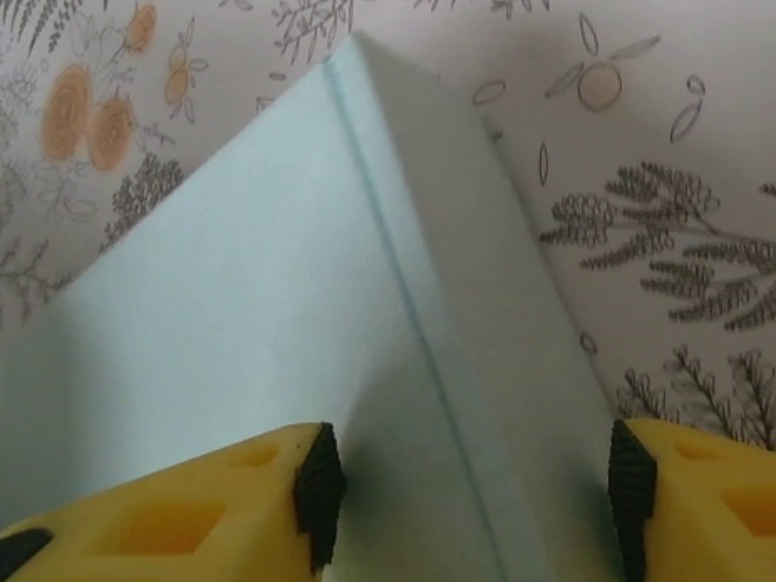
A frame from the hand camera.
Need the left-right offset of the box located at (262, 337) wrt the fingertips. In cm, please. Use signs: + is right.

-3.6

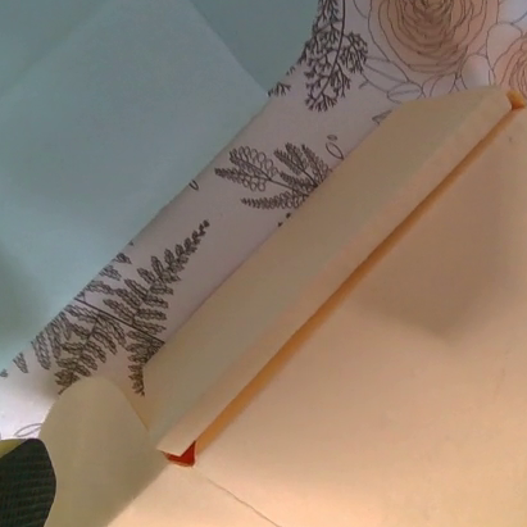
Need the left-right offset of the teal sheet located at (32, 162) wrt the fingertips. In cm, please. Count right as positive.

-5.7

